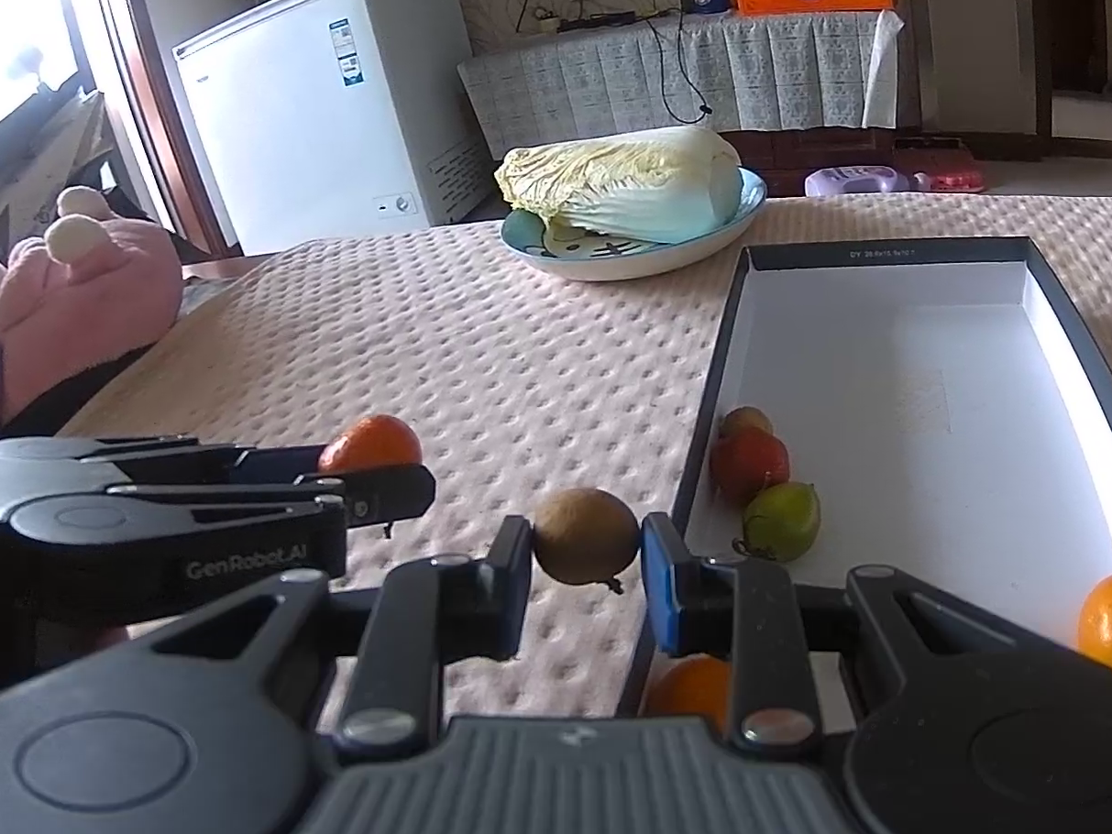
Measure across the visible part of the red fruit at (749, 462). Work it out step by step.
Real size ≈ 3.1 cm
Opposite edges: (715, 483), (782, 443)
Size in pixels = √((782 − 715)² + (483 − 443)²) = 78 px
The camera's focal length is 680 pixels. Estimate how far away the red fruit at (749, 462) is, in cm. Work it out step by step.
Depth = focal length × real size / size in pixels = 680 × 3.1 / 78 = 27.0 cm
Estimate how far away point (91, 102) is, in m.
1.121
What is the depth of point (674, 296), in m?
0.442
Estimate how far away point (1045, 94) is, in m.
1.654
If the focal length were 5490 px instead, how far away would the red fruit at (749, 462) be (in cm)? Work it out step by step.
Depth = focal length × real size / size in pixels = 5490 × 3.1 / 78 = 218.2 cm
